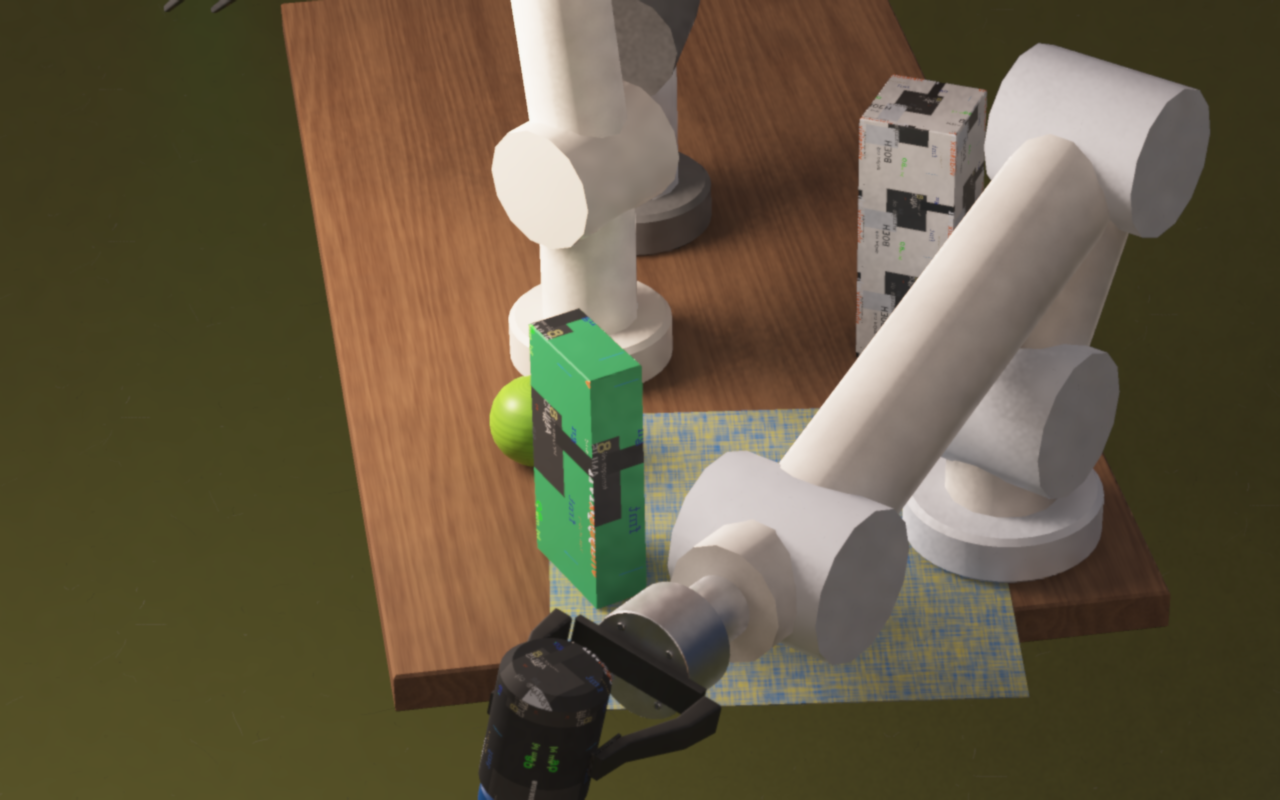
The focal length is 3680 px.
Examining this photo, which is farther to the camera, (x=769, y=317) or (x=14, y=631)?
(x=14, y=631)

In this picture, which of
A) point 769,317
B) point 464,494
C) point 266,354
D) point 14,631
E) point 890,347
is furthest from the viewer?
point 266,354

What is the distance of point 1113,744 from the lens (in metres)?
3.60

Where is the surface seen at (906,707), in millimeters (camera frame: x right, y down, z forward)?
(265, 305, 3652)

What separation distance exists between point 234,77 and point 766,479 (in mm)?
2713

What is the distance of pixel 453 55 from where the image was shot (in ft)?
9.85

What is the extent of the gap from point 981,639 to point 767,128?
0.68 m

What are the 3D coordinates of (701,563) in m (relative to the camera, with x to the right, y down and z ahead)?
(0.036, 0.096, 2.160)

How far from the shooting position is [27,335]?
4272mm

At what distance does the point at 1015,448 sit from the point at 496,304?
505 millimetres

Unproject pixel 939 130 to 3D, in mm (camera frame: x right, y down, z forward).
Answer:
(202, -182, 2484)

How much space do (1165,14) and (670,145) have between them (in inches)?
98.07

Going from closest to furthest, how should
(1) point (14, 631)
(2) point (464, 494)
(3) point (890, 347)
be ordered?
(3) point (890, 347)
(2) point (464, 494)
(1) point (14, 631)

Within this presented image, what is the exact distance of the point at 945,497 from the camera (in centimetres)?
239.3

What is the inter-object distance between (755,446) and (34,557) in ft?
5.14

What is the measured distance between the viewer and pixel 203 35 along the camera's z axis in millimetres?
4901

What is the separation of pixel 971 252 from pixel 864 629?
0.817 ft

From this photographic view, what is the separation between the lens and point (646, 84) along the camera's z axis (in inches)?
104.42

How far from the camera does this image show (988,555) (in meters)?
2.36

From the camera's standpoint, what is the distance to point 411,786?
3562 mm

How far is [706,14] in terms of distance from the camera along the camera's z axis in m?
3.06

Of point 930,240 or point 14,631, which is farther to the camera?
point 14,631

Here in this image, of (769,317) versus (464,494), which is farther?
(769,317)
